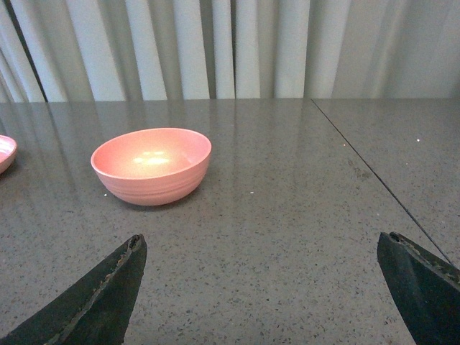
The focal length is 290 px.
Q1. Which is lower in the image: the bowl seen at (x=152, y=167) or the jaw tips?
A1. the jaw tips

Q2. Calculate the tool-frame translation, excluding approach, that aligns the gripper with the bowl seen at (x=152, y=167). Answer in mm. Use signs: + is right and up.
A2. -114, -114

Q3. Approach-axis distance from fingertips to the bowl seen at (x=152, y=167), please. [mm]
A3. 266

